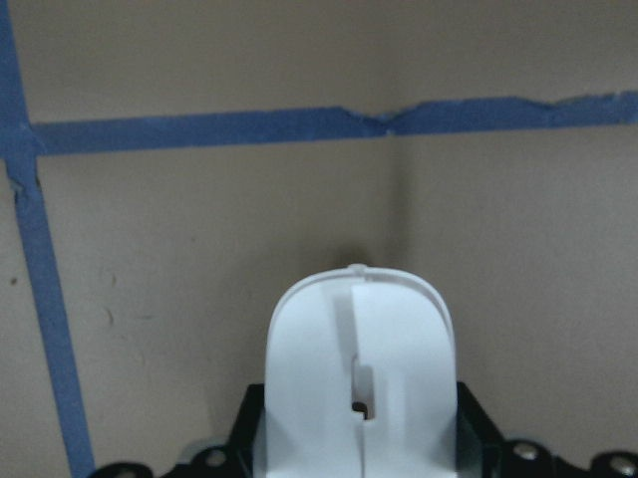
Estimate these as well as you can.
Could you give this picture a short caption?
A white gripper hovers over a tan surface marked with blue tape.

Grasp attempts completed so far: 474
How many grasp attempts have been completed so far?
474 grasp attempts

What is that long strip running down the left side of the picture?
It is a strip of blue tape stuck to the surface.

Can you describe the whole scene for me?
A white, rounded gripper with black parts on either side reaches in from the bottom of the view. Beneath it is a plain tan surface with a few small marks, and strips of blue tape cross at the upper left. The surface around the gripper looks empty.

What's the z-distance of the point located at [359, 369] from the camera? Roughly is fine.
14 cm.

